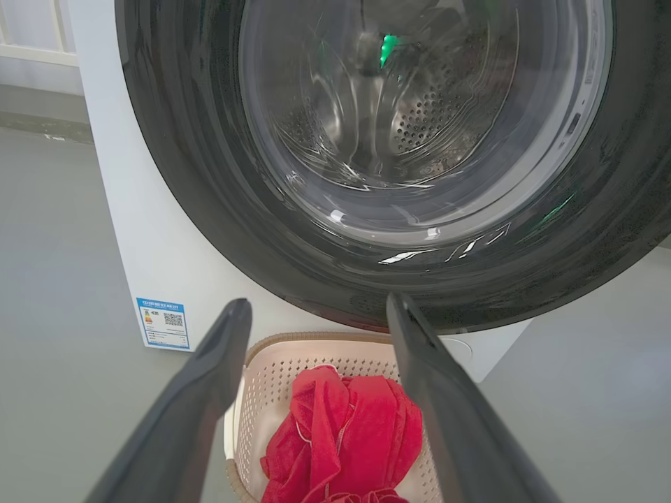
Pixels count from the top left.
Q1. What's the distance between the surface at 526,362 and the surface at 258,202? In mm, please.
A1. 635

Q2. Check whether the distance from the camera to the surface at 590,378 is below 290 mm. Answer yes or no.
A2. no

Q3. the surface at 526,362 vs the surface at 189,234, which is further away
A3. surface at 526,362

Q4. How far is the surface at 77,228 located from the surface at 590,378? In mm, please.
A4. 1094

